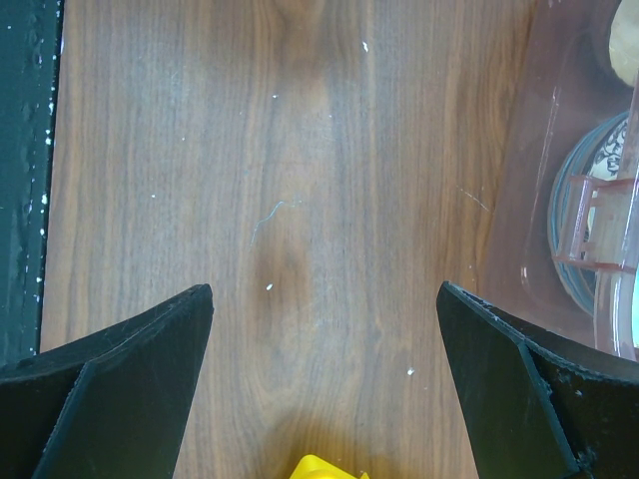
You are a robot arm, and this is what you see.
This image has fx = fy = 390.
The difference in camera distance, the spot at (507, 122) minus the spot at (93, 69), is 6.6 cm.
Between the spot at (93, 292) and the spot at (537, 162), the one more in the foreground is the spot at (93, 292).
Measured from the camera, the spot at (63, 275) is 28.2 cm away.
Measured point to point, the spot at (507, 122) and the spot at (63, 275) are 38.4 cm apart.
The camera sees the spot at (142, 88) at a depth of 29.2 cm.
Going straight from the spot at (109, 103) to the spot at (537, 162) covers 36.1 cm.
From the lens, the spot at (109, 103) is about 28.7 cm away.
